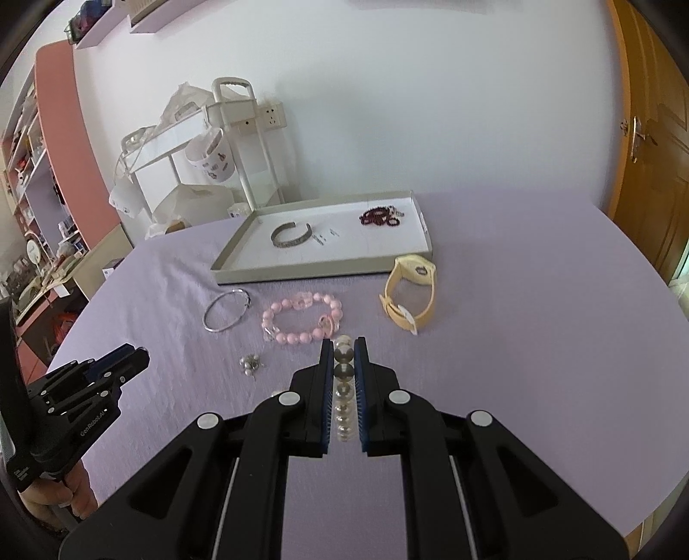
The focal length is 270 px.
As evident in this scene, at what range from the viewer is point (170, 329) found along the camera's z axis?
30.1cm

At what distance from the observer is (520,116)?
583mm

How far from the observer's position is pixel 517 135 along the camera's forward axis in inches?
24.78

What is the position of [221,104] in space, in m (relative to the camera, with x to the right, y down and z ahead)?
(-0.273, -0.389, 0.448)

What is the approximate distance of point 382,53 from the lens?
54.0 cm

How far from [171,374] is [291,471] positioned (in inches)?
7.23

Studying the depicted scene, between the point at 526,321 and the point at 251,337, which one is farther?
the point at 251,337

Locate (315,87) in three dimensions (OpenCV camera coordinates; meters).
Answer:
(-0.084, -0.567, 0.630)

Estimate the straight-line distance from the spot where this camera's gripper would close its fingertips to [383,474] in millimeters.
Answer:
109

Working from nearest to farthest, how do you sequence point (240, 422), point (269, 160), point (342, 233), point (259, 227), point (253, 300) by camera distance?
point (240, 422) < point (253, 300) < point (342, 233) < point (259, 227) < point (269, 160)

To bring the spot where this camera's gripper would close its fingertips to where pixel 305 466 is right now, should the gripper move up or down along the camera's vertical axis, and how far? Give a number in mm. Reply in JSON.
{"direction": "down", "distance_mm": 105}

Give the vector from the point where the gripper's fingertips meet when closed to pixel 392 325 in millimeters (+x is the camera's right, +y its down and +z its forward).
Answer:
(47, 8, 126)

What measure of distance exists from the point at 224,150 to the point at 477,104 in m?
0.72

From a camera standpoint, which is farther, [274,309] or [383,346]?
[274,309]

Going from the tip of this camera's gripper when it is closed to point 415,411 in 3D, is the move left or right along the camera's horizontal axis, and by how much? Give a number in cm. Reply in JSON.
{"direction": "right", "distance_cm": 2.0}

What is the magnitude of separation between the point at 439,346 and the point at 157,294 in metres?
0.43

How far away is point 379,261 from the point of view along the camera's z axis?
301 mm

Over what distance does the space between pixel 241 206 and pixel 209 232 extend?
0.15m

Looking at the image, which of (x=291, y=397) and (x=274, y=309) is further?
(x=274, y=309)

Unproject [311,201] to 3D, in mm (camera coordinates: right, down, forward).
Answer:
(-59, -142, 463)

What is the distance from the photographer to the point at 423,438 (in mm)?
57

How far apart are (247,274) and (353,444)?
24.7 cm

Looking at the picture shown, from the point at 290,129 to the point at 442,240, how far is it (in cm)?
63.6

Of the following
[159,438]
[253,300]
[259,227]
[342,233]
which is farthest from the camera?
[259,227]

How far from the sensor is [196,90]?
1.396 feet

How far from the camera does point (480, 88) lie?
1.840 ft

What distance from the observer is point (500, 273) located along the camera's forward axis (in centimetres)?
28.1
